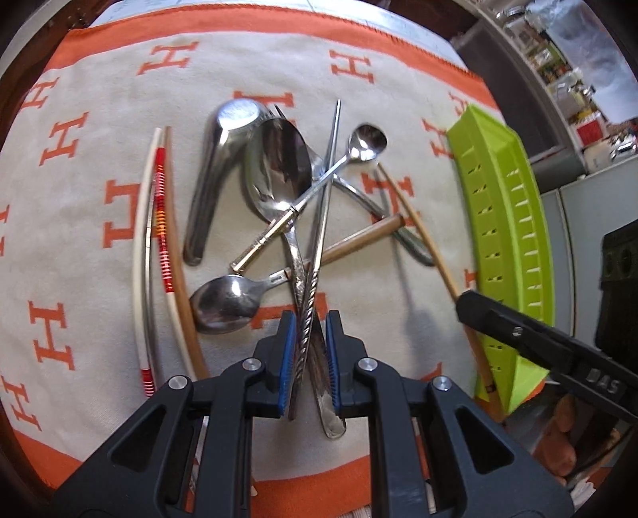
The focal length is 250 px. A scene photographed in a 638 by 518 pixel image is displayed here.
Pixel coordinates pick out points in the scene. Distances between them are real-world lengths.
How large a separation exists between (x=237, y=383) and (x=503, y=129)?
1.103 feet

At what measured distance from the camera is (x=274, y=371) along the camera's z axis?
74 millimetres

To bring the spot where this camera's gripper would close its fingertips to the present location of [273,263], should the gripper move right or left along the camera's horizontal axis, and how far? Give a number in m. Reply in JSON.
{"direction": "left", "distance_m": 0.022}

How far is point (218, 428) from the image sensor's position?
0.156 ft

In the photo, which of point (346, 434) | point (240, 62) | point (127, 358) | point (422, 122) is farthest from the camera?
point (422, 122)

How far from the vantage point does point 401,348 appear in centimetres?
15.1

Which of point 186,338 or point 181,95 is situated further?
point 181,95

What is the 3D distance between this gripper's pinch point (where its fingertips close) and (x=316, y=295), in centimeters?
1.3

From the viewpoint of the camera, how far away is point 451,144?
207 millimetres

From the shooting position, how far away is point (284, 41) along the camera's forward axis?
0.562 feet

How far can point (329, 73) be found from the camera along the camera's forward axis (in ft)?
0.580

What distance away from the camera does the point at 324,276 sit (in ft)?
0.472

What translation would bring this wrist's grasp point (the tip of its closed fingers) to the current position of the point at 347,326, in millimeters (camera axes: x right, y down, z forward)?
(21, 11, 13)

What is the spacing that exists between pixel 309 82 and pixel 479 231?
197 mm

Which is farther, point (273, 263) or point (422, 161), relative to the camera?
point (422, 161)

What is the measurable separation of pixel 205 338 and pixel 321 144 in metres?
0.143

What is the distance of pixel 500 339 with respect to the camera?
9.0cm

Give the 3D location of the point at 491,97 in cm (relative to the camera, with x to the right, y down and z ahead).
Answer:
(31.7, -27.1, 28.3)

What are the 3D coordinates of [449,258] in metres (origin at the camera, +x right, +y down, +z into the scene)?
(0.112, 0.006, 0.178)

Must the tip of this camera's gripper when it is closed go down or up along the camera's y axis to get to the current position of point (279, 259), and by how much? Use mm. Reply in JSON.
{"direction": "up", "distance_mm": 30}

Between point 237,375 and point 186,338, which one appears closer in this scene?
point 237,375

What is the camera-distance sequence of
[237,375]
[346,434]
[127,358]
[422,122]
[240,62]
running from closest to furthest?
[237,375] → [127,358] → [346,434] → [240,62] → [422,122]

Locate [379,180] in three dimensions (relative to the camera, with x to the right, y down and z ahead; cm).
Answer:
(4.8, -5.1, 16.8)

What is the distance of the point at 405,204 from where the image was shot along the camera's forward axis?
160 millimetres

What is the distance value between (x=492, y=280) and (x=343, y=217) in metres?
0.146

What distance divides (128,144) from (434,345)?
0.263 metres

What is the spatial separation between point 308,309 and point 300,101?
149 millimetres
